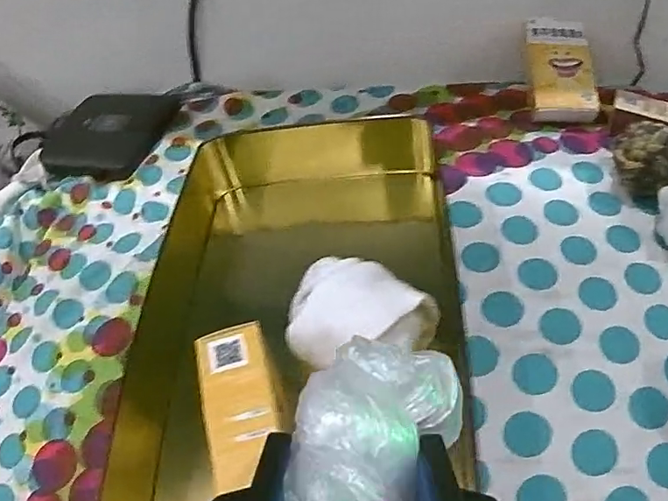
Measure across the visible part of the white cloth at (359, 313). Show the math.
Physical size ≈ 6.8 cm
Endpoints: (289, 313), (437, 313)
Size in the image = 437 - 289 = 148 px
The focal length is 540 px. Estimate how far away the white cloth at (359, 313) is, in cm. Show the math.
Distance = focal length * physical size / size in the image = 540 * 6.8 / 148 = 24.8 cm
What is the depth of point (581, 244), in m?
0.312
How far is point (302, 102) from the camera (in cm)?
44.2
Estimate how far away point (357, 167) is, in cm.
35.9
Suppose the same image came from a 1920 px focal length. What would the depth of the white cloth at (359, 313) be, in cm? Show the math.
Distance = focal length * physical size / size in the image = 1920 * 6.8 / 148 = 88.2 cm
